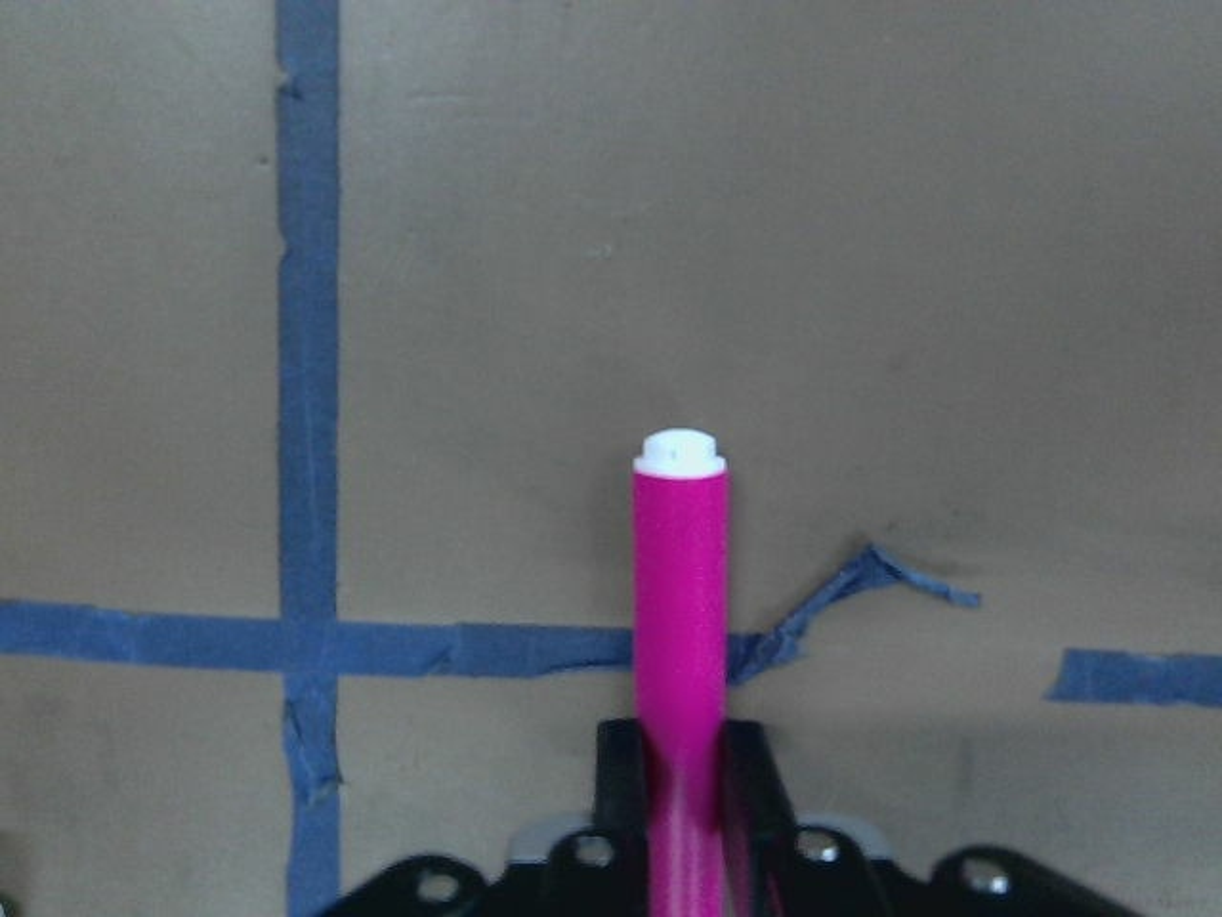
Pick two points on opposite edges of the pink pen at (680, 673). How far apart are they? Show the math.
True size: about 1.5 cm
Edge pixels: (636, 673), (724, 673)
Size in pixels = 724 - 636 = 88 px
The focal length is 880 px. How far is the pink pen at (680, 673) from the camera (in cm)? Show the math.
Distance = focal length * true size / size in pixels = 880 * 1.5 / 88 = 15.0 cm
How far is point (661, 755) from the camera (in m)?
0.149
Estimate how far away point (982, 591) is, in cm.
15.8
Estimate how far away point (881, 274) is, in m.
0.150
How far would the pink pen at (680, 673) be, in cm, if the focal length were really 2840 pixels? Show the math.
Distance = focal length * true size / size in pixels = 2840 * 1.5 / 88 = 48.4 cm
